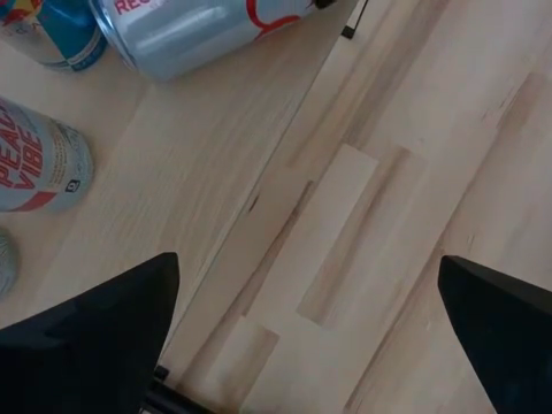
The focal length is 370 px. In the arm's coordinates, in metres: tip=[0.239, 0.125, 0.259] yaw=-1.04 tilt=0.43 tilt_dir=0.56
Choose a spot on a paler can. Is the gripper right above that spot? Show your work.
Paler can: at (169, 35)
Spot straight below the gripper: (300, 252)
Offset right in the picture ≈ -0.069 m
Offset up in the picture ≈ 0.114 m
Picture right, in the arm's axes = (cos(yaw), sin(yaw)) = (cos(-1.04), sin(-1.04)) = (0.506, -0.862)
Picture up, in the arm's axes = (-sin(yaw), cos(yaw)) = (0.862, 0.506)
Move = offset right * picture right + offset up * picture up = -0.069 * (0.506, -0.862) + 0.114 * (0.862, 0.506) = (0.063, 0.117) m
Target = tip + move = (0.239, 0.125) + (0.063, 0.117) = (0.302, 0.242) m
Length of the move = sqrt(0.063^2 + 0.117^2) = 0.133 m
Lined up (within 0.02 m)? 0.133 >= 0.02, so no
